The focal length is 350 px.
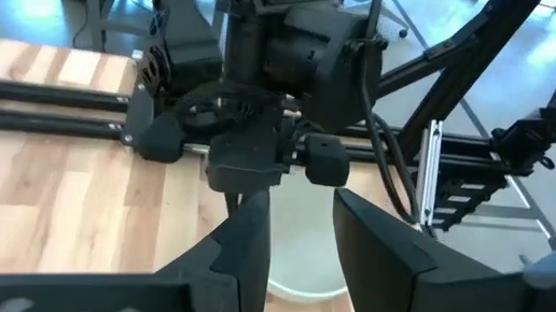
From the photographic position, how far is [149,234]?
1.312 ft

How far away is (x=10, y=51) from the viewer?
1.714 feet

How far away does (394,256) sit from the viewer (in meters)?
0.066

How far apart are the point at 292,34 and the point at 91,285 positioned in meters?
0.219

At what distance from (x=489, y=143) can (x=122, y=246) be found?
2.142 ft

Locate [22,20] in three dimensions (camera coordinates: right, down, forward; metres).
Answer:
(-1.453, -0.767, 1.896)

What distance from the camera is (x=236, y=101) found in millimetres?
260

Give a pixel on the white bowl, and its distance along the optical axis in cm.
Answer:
(300, 238), 42.6 cm

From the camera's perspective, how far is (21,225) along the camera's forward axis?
36.6cm

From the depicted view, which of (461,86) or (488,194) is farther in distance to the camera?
(488,194)

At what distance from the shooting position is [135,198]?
424mm

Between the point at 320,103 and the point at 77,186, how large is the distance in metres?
0.339

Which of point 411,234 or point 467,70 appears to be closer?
point 411,234

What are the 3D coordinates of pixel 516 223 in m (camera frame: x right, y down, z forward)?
(1.256, 0.354, 1.870)

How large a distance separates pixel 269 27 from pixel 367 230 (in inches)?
7.69

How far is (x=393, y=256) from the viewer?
6.6cm

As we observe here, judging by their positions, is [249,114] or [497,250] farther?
[497,250]

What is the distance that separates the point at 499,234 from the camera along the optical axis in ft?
5.842
